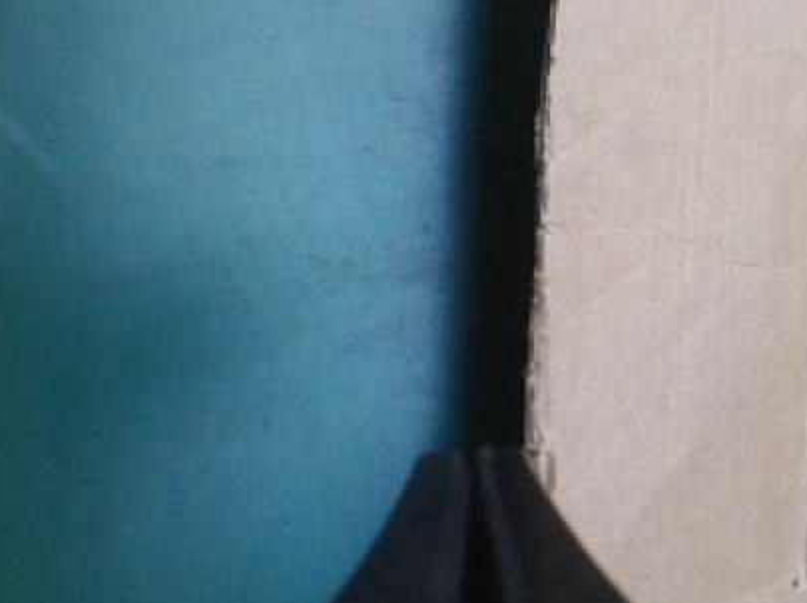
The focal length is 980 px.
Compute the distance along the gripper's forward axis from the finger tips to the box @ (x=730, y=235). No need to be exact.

0.13 m

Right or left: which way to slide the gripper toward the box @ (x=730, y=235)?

right

